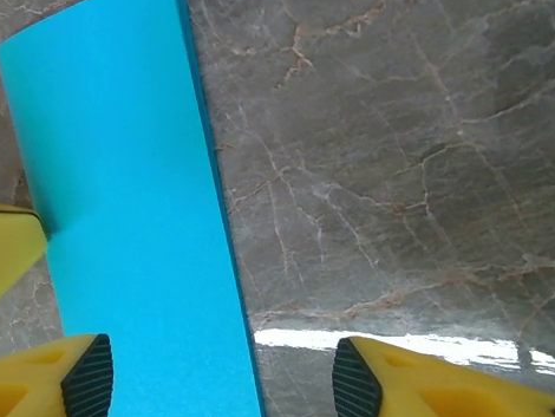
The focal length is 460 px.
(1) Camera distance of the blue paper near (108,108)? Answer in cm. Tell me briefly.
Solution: Roughly 15.4 cm.
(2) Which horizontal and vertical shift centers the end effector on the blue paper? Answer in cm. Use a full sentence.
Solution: The move is 3.8 cm to the left and 2.7 cm up.
